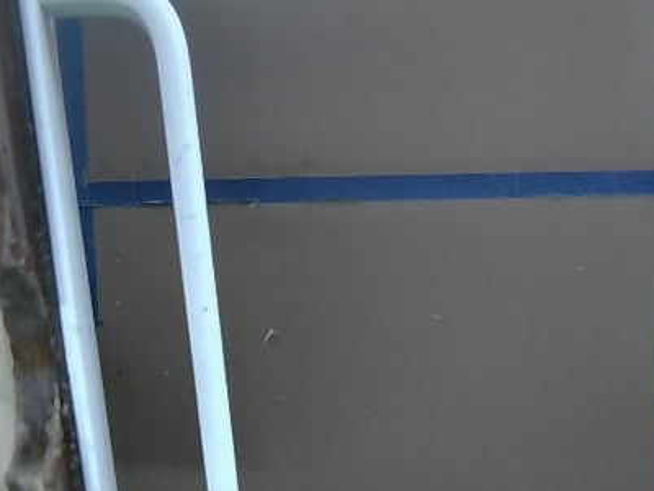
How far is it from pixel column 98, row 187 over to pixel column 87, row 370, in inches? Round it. 6 inches
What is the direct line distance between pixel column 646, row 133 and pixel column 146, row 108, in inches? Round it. 8 inches
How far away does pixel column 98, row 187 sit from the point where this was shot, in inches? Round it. 12 inches
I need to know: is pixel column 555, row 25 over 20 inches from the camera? no
